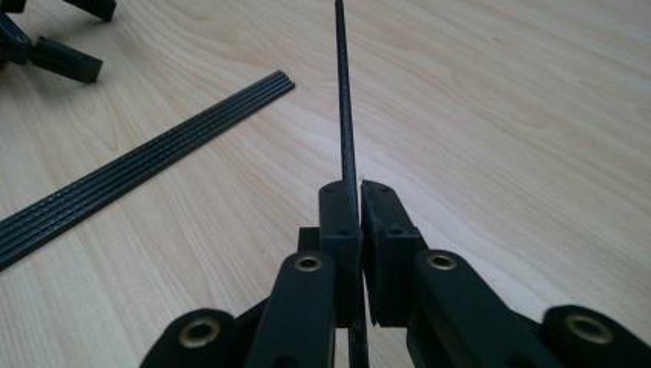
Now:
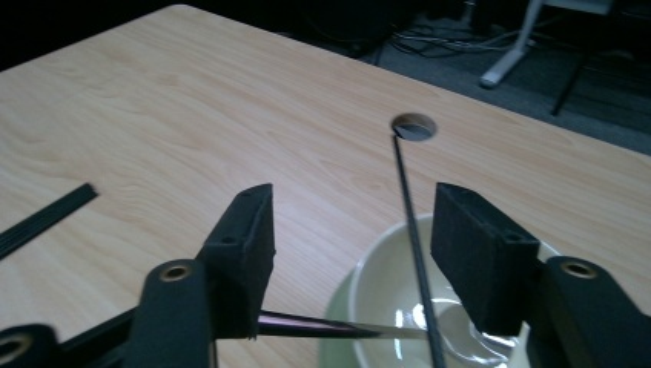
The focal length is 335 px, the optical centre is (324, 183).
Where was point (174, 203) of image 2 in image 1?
[395, 108]
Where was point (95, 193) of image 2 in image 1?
[292, 85]
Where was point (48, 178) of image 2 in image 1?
[229, 61]
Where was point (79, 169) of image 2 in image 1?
[262, 55]
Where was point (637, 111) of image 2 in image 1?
out of view
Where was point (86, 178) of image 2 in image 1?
[275, 66]
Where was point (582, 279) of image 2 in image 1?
on the gripper
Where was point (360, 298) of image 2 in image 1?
out of view
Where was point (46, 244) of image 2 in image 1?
[249, 136]
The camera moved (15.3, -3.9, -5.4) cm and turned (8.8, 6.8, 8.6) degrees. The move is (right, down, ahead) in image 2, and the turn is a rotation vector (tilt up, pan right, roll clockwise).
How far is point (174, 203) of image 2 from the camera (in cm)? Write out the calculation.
Same point in image 1: (395, 108)
Lens distortion: small
With the camera's turn undone = (395, 108) rotated by (-8.8, -6.8, -8.6) degrees = (345, 155)
Disparity in x = 345 - 174 = 171 px
Pixels from centre = 345 - 324 = 21 px
Depth = (focal length * move right - pixels from centre * move ahead) / disparity = (335 * 15.3 - 21 * (-5.4)) / 171 = (5125.5 - (-113.4)) / 171 = 5238.9 / 171 = 30.6 cm
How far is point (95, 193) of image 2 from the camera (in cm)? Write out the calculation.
Same point in image 1: (292, 85)
Lens distortion: small
With the camera's turn undone = (292, 85) rotated by (-8.8, -6.8, -8.6) degrees = (242, 146)
Disparity in x = 242 - 95 = 147 px
Pixels from centre = 242 - 324 = -82 px
Depth = (focal length * move right - pixels from centre * move ahead) / disparity = (335 * 15.3 - (-82) * (-5.4)) / 147 = (5125.5 - 442.8) / 147 = 4682.7 / 147 = 31.9 cm
